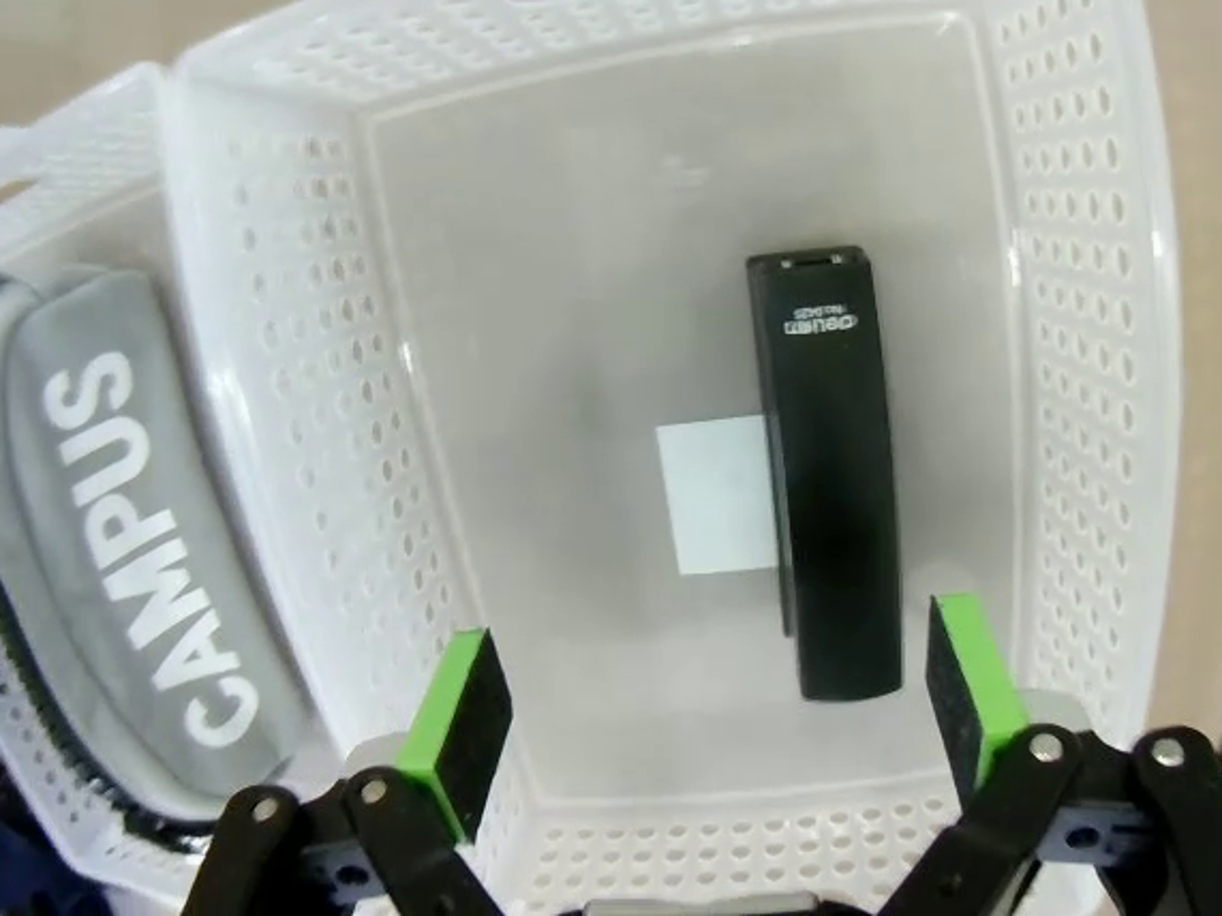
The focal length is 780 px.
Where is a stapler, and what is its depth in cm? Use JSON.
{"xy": [822, 469], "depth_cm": 18.0}
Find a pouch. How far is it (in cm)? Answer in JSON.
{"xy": [131, 533], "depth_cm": 22.1}
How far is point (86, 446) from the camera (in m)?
0.207
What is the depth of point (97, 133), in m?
0.168
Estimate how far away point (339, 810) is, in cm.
9.7
